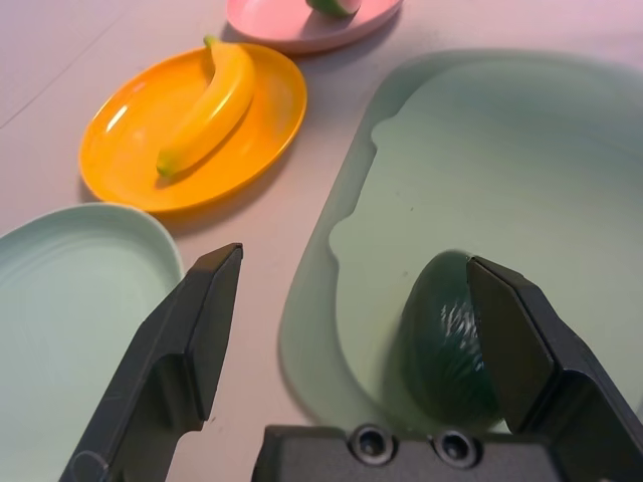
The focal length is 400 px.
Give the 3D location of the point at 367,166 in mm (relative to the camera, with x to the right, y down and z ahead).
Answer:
(33, -56, 286)

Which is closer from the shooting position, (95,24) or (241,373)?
(241,373)

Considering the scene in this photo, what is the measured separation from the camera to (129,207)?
27.3 centimetres

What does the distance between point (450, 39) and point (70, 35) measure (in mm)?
456

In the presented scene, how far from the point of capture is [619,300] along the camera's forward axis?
0.647 ft

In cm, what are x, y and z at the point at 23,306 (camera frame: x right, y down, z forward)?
(-20.0, 4.3, 26.5)

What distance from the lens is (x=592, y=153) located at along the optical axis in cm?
25.3

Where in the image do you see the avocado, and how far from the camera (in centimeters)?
(446,341), 15.1 centimeters

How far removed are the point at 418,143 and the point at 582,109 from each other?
114 mm

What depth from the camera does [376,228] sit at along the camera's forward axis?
0.252 metres

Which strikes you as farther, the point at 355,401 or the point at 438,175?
the point at 438,175

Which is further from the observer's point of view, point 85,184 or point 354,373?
point 85,184

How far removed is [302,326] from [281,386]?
0.034 meters

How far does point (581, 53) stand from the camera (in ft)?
1.014

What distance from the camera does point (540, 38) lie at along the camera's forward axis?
0.331 meters

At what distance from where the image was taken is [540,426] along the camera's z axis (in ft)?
0.282

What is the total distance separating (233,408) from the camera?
0.212 meters

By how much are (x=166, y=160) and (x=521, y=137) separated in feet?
0.846
